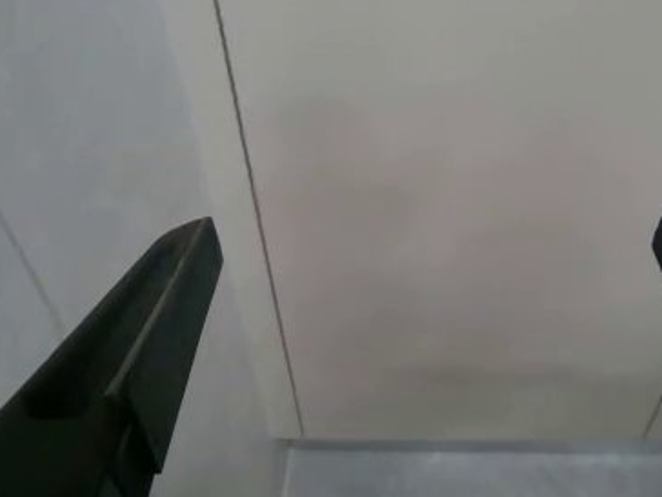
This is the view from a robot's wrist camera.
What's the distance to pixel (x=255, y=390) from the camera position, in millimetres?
That's 612 millimetres.
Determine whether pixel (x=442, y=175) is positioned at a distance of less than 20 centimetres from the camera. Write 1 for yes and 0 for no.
0
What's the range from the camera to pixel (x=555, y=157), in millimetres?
Roughly 423 millimetres from the viewpoint.
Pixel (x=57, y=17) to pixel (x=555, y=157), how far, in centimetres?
Around 32.7 centimetres.
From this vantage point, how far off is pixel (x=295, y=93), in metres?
Close to 0.408 metres.
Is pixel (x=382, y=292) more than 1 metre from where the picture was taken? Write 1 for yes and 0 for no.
0
